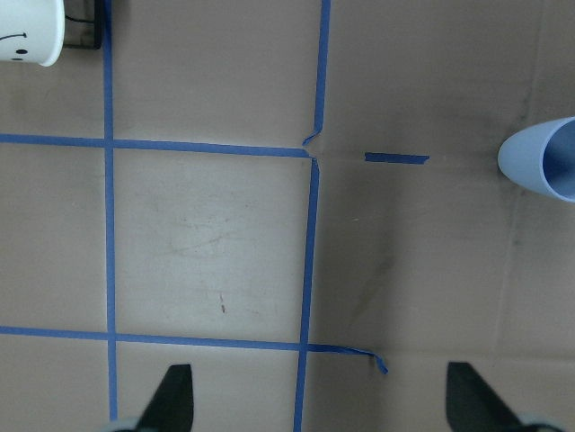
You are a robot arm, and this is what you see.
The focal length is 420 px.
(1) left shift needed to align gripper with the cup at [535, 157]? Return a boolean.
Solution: False
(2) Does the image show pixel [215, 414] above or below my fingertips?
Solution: Below.
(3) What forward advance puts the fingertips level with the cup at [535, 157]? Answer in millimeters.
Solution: 235 millimeters.
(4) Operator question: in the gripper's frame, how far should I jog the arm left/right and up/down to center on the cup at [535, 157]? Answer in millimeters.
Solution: Right 217 millimeters, up 89 millimeters.
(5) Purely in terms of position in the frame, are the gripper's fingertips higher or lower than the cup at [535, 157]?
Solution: Lower.
